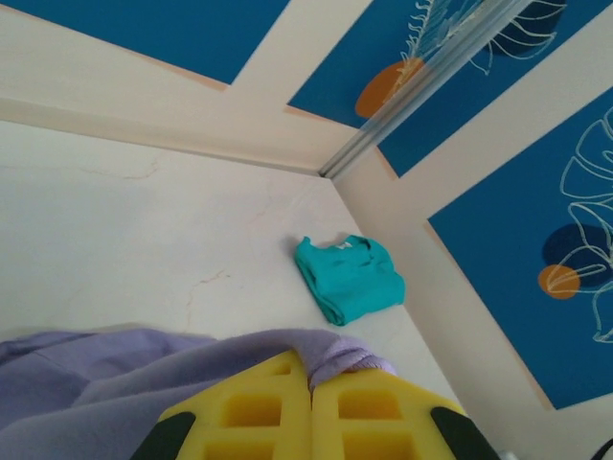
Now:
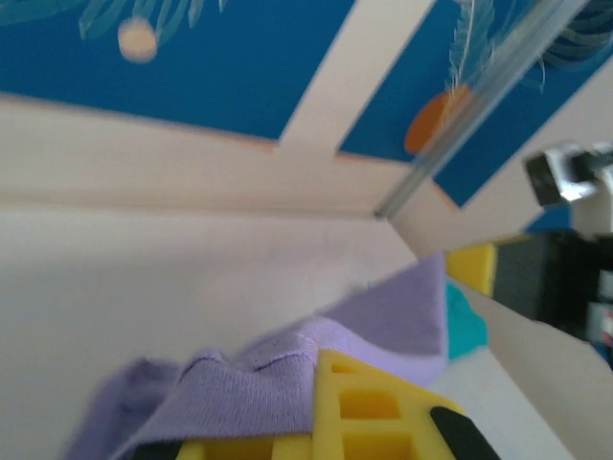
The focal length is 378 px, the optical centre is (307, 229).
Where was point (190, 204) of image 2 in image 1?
[132, 139]
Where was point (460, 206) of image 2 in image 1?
[399, 175]
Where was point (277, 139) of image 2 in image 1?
[230, 84]
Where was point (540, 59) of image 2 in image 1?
[489, 45]
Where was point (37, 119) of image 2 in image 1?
out of view
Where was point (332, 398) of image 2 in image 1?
on the gripper
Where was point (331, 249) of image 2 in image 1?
[273, 202]
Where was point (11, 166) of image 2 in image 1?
out of view
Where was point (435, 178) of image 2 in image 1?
[379, 146]
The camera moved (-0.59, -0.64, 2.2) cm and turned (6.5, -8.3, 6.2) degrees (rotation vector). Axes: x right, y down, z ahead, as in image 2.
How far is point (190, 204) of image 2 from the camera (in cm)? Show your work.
Match in image 1: (132, 139)
Lens distortion: small
Corrected for the turn = (132, 139) rotated by (-6.5, 8.3, -6.2) degrees = (191, 202)
Disparity in y = 202 - 204 = -2 px, too small to triangulate
Depth by eye: about 56.6 cm
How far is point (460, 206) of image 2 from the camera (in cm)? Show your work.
Match in image 1: (399, 175)
Lens distortion: small
Corrected for the turn = (399, 175) rotated by (-6.5, 8.3, -6.2) degrees = (454, 204)
Disparity in x = 454 - 460 = -6 px, too small to triangulate
Depth by eye: about 78.9 cm
